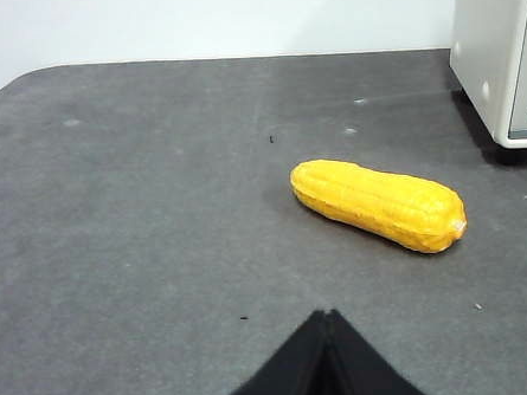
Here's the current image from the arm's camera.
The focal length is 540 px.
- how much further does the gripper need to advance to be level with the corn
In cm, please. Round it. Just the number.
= 22
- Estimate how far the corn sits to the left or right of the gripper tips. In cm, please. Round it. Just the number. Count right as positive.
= 3
